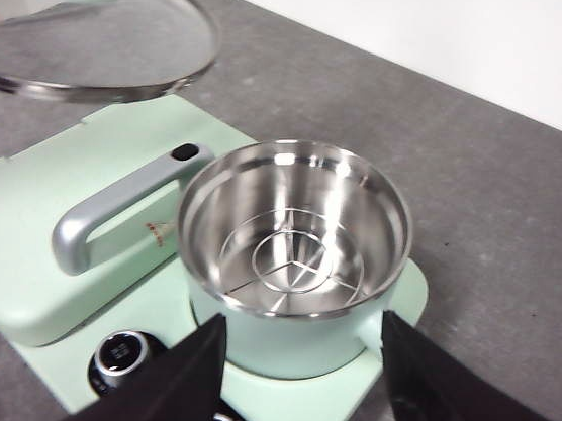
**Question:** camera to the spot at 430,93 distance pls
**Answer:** It's about 67.7 centimetres away.

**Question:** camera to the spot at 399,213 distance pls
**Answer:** It's about 30.6 centimetres away.

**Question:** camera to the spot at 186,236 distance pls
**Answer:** It's about 29.4 centimetres away.

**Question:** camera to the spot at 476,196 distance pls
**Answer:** It's about 52.5 centimetres away.

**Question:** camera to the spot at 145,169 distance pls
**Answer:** It's about 34.9 centimetres away.

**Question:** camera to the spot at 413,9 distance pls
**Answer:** It's about 67.0 centimetres away.

